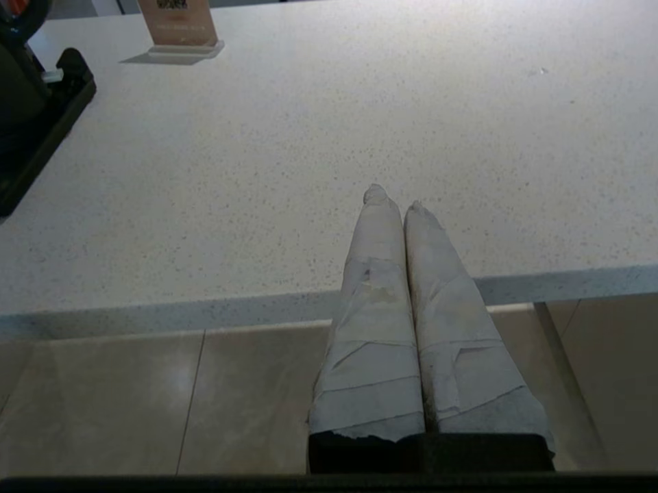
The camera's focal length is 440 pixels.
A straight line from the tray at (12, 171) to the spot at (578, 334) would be 1.181 meters long.
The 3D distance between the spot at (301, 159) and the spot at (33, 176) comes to 0.257 meters.
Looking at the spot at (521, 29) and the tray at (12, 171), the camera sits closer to the tray at (12, 171).
